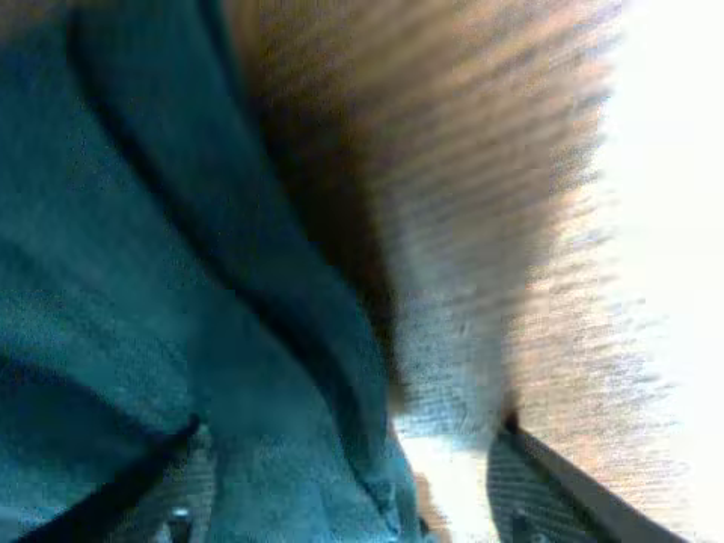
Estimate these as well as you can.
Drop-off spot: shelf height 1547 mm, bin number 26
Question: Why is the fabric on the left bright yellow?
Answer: It isn't yellow; it's dark teal.

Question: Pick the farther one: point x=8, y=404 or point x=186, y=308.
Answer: point x=8, y=404

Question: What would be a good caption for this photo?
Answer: A gripper's close view of dark fabric on a brown surface.

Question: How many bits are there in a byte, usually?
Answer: Eight bits.

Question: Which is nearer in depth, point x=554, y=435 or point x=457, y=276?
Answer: point x=457, y=276

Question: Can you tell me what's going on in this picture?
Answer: A blurry close-up shows dark teal fabric with a folded or seamed edge lying on a brown, streaky surface, with dark gripper tips at the bottom and bright glare on the right.

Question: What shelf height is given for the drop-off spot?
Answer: 1547 mm

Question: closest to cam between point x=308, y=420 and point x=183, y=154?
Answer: point x=183, y=154

